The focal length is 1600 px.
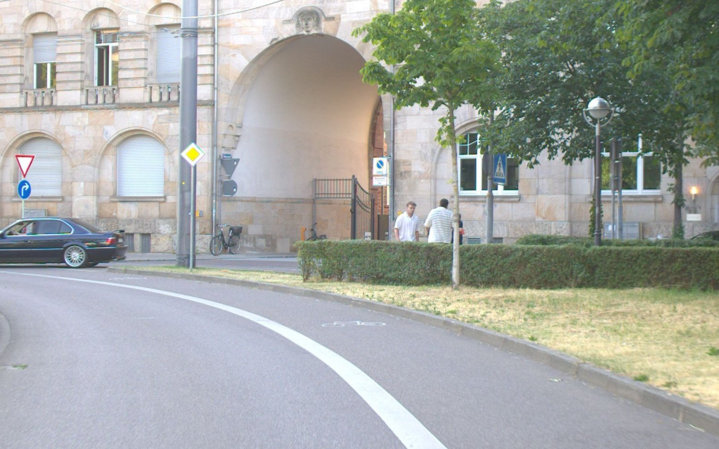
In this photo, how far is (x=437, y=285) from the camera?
2897 centimetres

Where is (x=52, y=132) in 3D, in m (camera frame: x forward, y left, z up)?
(61.70, 11.91, 3.54)

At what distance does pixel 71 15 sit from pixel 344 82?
1087 centimetres

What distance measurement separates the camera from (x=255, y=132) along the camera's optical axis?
5827 centimetres

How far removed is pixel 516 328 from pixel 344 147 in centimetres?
4239

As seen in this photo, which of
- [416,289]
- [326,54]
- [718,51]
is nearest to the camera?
[718,51]

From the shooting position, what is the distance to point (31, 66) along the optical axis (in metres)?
62.2

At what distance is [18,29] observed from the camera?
62.5 m

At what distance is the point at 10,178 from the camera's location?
206 ft

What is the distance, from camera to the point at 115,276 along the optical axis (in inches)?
1702

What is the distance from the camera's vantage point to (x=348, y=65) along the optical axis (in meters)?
61.1

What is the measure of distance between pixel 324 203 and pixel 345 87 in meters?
4.63

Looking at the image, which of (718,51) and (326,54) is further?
(326,54)

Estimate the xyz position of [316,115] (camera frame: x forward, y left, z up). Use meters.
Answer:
(62.38, 1.69, 4.23)

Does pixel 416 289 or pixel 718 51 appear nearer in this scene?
pixel 718 51

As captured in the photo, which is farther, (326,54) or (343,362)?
(326,54)

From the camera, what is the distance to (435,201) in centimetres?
5378

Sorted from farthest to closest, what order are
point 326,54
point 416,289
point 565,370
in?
point 326,54 → point 416,289 → point 565,370

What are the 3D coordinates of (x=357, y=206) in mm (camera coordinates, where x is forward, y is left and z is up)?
(65679, 83, 742)

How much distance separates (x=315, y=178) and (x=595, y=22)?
34.9 meters

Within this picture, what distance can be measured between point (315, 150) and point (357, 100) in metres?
3.08

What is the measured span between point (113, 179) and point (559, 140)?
29.8 m

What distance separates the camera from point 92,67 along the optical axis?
60.7 meters
